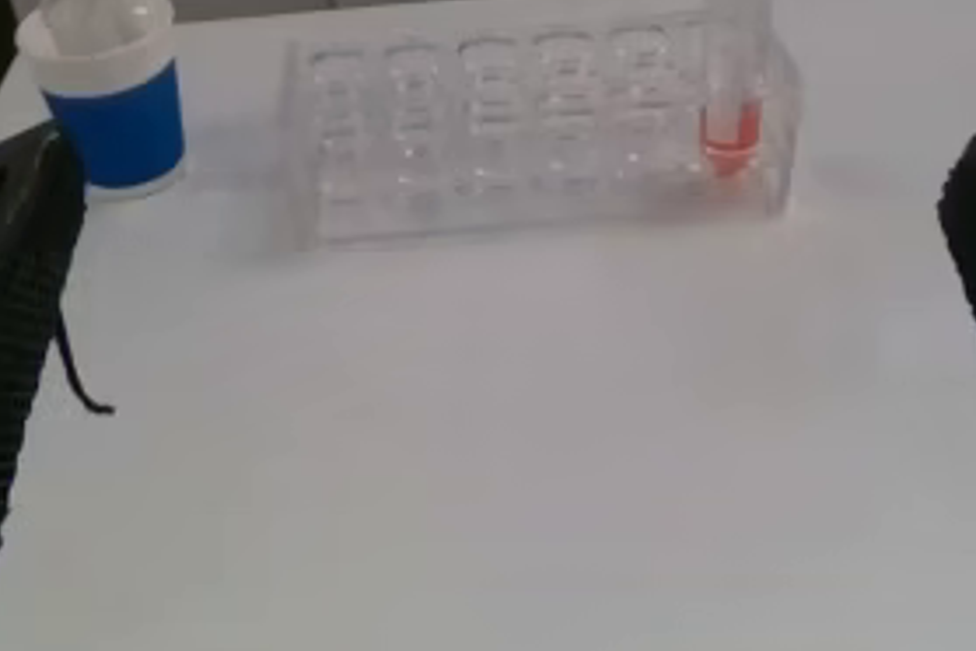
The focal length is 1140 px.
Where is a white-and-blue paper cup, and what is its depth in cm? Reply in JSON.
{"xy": [113, 89], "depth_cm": 54.8}
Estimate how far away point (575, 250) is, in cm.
53.2
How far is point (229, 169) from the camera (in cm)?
60.7
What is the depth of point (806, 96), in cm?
61.5
